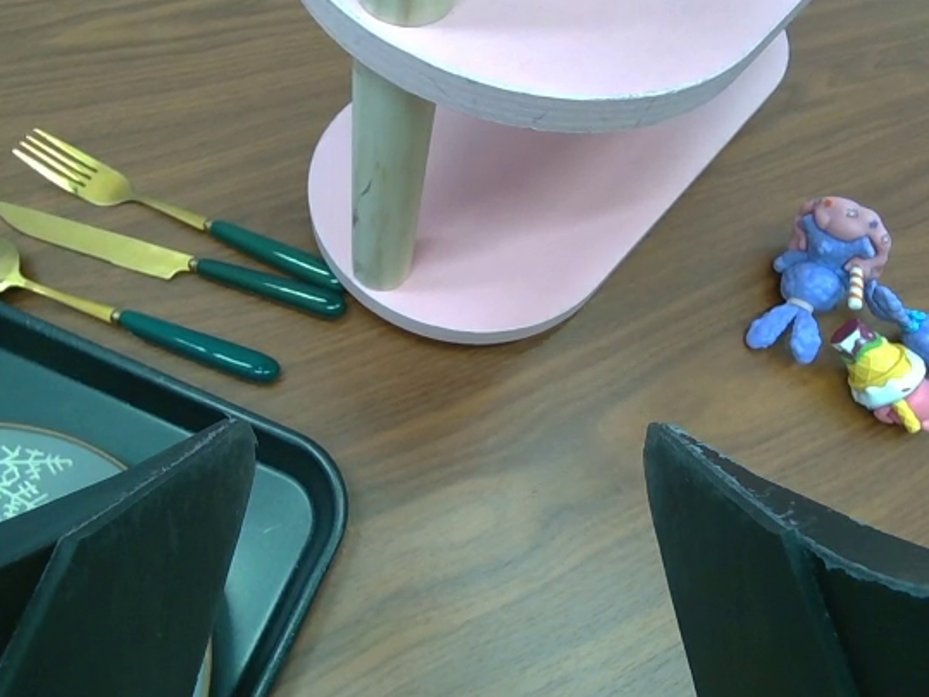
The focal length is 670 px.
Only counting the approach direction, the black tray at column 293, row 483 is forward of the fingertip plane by 8 centimeters.
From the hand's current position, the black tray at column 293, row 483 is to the left.
